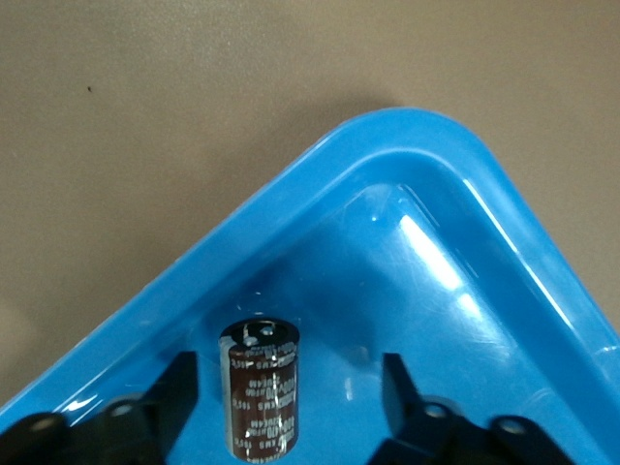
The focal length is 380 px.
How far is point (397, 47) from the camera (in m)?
0.14
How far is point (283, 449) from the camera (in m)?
0.14
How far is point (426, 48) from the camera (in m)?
0.14
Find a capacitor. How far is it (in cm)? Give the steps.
Position in the image: (257, 346)
Opposite edges: (223, 390), (296, 390)
Size in pixels = 296 - 223 = 73 px
True size ≈ 2.7 cm
Depth = focal length · true size / size in pixels = 380 · 2.7 / 73 = 14.1 cm
